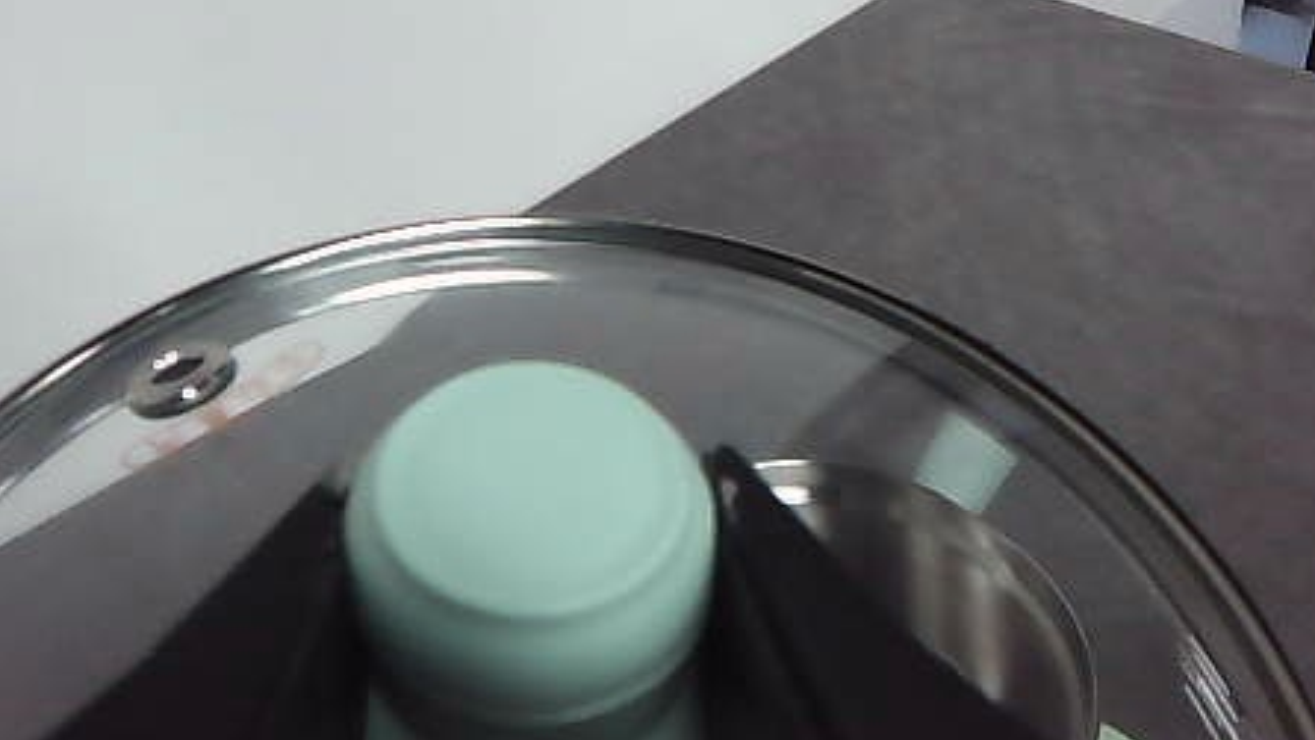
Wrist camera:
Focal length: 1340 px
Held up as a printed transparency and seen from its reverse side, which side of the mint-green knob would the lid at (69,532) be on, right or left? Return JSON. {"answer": "right"}
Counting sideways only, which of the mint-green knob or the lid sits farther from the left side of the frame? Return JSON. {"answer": "the mint-green knob"}
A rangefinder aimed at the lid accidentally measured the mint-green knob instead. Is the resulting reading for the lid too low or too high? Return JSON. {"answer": "too low"}
